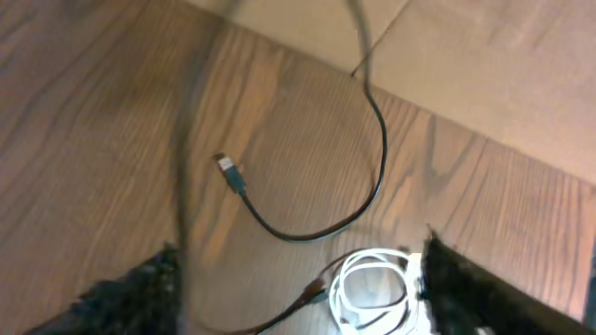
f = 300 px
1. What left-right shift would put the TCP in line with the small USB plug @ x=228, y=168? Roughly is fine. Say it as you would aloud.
left eight centimetres
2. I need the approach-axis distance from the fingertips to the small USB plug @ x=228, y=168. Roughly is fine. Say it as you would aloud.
twenty-three centimetres
